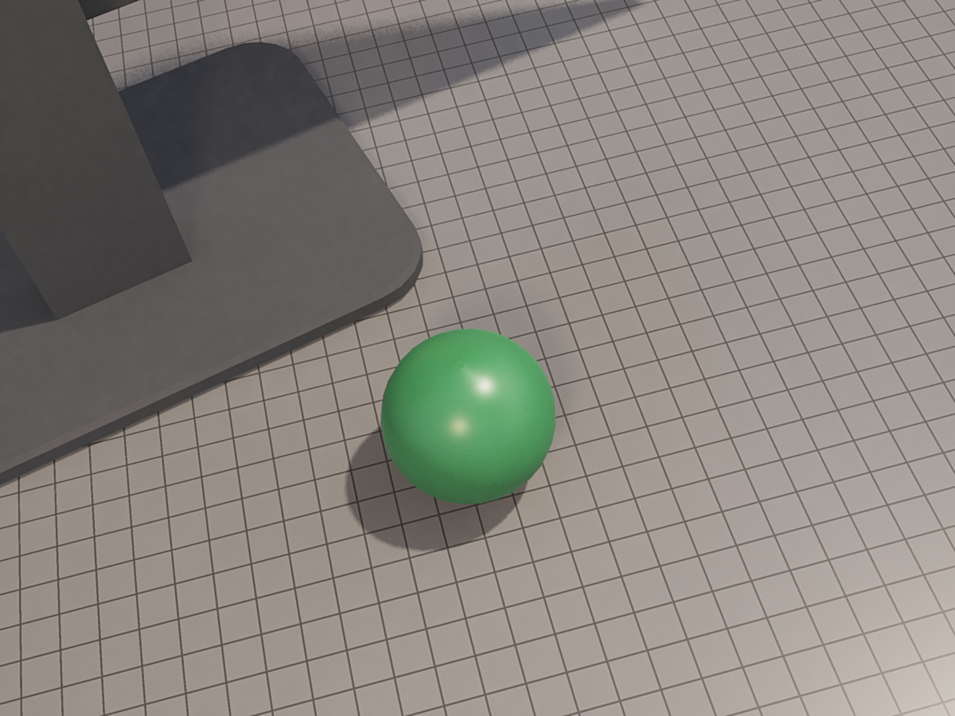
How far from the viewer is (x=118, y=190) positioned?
0.420m

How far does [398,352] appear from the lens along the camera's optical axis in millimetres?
438

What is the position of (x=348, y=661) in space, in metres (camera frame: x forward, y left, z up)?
(0.369, 0.040, -0.094)

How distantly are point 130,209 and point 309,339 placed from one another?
8.0 cm

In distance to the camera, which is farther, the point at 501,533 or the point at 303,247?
the point at 303,247

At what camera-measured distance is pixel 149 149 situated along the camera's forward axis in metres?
0.500

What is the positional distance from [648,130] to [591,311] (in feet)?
0.321

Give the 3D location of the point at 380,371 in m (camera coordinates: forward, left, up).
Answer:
(0.433, 0.035, -0.005)

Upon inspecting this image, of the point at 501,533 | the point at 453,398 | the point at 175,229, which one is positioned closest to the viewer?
the point at 453,398

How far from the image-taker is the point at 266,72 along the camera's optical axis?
0.522 meters

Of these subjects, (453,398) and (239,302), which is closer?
(453,398)

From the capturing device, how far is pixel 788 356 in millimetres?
421

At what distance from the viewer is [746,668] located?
35.6 cm

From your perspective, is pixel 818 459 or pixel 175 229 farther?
pixel 175 229

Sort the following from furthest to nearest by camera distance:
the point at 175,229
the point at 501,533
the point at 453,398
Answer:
the point at 175,229
the point at 501,533
the point at 453,398

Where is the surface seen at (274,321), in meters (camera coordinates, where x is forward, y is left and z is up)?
(0.439, 0.075, 0.013)

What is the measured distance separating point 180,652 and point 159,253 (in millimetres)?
155

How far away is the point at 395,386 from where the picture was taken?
37.1 centimetres

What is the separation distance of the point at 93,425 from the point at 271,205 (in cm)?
11.4

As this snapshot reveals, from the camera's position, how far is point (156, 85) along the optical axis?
1.720ft

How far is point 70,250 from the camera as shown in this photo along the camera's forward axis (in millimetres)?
428

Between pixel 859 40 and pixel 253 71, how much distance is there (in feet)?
0.870

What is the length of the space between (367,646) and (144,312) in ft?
0.526
